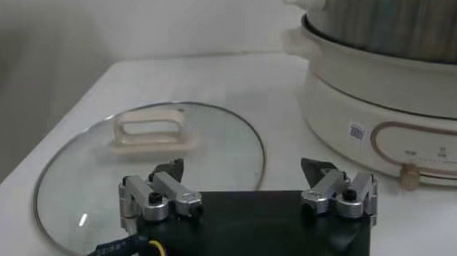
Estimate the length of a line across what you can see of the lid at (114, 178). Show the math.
Physical span ≈ 28.7 cm
Edge pixels: (34, 210), (251, 126)
Span in pixels = √((251 − 34)² + (210 − 126)²) = 233 px
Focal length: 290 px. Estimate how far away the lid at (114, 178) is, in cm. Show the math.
Depth = focal length × physical span / span in pixels = 290 × 28.7 / 233 = 35.7 cm
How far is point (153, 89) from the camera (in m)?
0.573
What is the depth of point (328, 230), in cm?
13.7
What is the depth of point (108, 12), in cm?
67.5
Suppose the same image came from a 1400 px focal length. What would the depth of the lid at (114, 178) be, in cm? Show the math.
Depth = focal length × physical span / span in pixels = 1400 × 28.7 / 233 = 172.4 cm
